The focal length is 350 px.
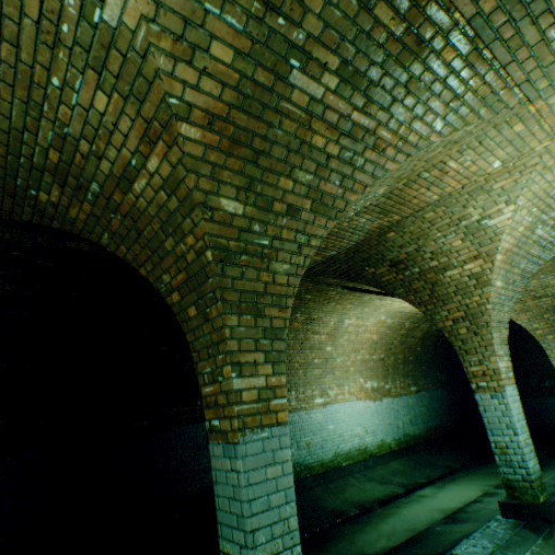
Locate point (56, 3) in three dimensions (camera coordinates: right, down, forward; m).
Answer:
(-1.18, -1.45, 1.92)

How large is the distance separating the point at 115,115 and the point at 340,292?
628 centimetres

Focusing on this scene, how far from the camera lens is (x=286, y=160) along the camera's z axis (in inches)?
107

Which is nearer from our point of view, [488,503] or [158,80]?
[158,80]

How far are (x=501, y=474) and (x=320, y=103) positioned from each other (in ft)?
19.8

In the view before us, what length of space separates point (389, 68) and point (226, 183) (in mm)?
1454

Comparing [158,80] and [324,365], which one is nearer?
[158,80]

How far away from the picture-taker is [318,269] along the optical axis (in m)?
6.59

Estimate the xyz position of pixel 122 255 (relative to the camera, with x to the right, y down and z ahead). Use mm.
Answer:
(-1491, -202, 3294)

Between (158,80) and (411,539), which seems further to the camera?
(411,539)

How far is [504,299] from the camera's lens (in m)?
6.03

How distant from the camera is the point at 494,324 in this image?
5.82 m

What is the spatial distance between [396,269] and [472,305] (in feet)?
4.27

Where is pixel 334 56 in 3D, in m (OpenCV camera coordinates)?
(0.37, -1.46, 2.46)

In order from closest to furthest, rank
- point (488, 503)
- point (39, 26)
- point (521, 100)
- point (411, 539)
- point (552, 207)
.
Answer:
1. point (39, 26)
2. point (521, 100)
3. point (552, 207)
4. point (411, 539)
5. point (488, 503)

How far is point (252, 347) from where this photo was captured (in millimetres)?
2673

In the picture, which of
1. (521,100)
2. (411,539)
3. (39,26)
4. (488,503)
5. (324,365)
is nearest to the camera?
(39,26)

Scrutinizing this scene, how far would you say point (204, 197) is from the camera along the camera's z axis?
242 cm

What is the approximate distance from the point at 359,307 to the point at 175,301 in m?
7.38

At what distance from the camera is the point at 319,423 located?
31.0 ft

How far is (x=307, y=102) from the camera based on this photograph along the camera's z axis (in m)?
2.58

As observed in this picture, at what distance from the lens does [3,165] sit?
2.97 metres

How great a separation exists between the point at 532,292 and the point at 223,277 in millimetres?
9296
